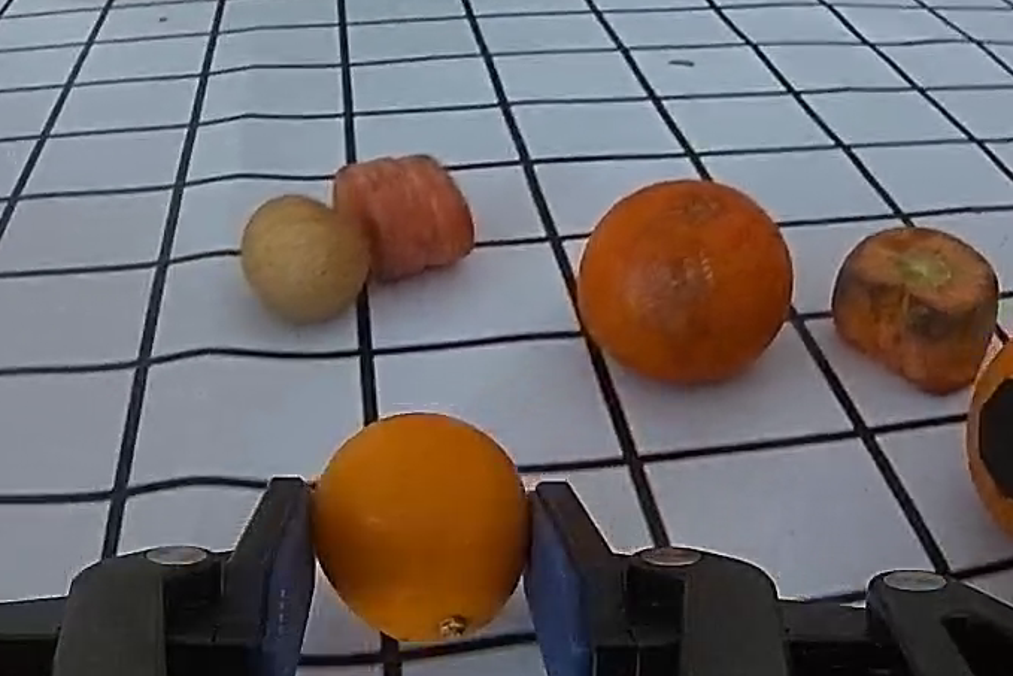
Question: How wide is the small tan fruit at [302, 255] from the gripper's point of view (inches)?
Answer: 1.1 in

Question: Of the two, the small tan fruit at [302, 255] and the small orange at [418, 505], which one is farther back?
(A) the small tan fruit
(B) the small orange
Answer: A

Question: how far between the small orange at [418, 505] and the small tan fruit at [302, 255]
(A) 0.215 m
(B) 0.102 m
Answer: B

